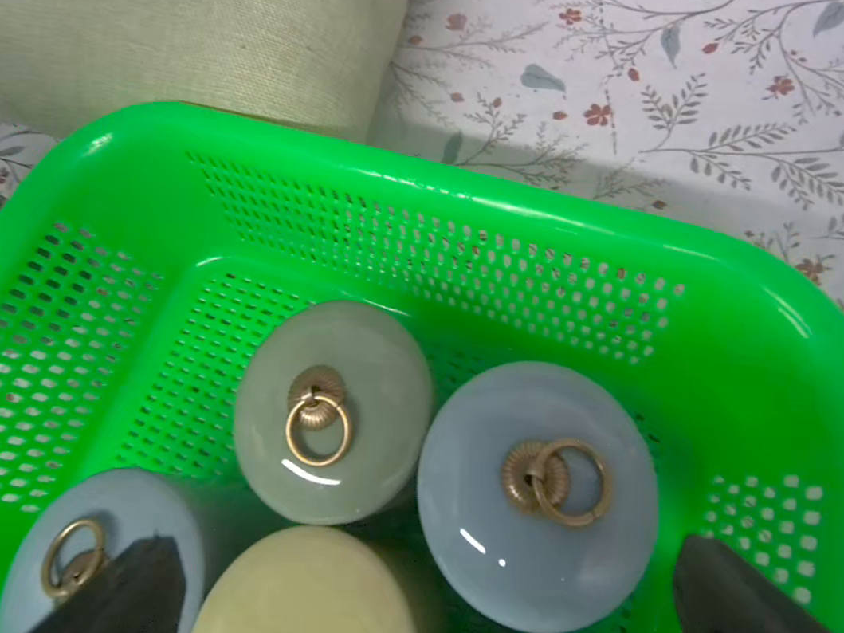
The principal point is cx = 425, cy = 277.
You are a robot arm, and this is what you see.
Q1. camera frame (x right, y up, z backward): where is the tea canister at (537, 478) relative to the fingertip point, in cm?
A1. (3.4, -1.1, -7.3)

